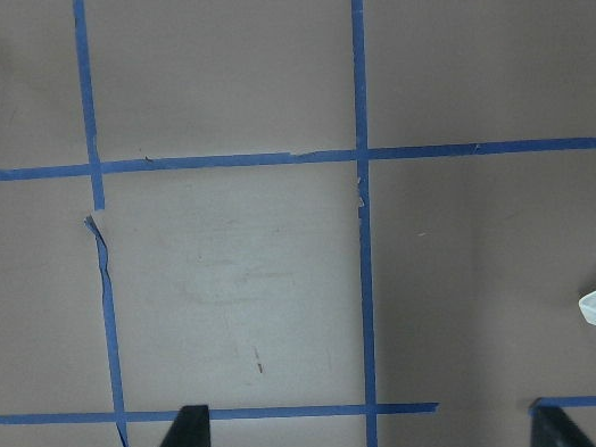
### For this image, determine the depth of the surface at (89, 234). I need it in centimeters. Reply in plain English.
Relative to the camera, the surface at (89, 234) sits at a depth of 50.0 cm.

### Depth to the surface at (437, 299), please. I need it in centimeters. Reply in plain English.
The depth of the surface at (437, 299) is 48.1 cm.

### Which has more distance from the camera: the surface at (540, 69) or the surface at (24, 340)? Reply in plain English.
Of the surface at (24, 340) and the surface at (540, 69), the camera is farther from the surface at (24, 340).

### Work out how far the surface at (7, 163) is from the camera's viewpoint. I need it in centimeters. Reply in plain English.
Measured from the camera, the surface at (7, 163) is 49.7 cm away.

### How far does the surface at (228, 74) lie from the point of view of this shot? I need it in centimeters. Reply in plain English.
From the viewpoint of this photo, the surface at (228, 74) is 46.7 cm away.

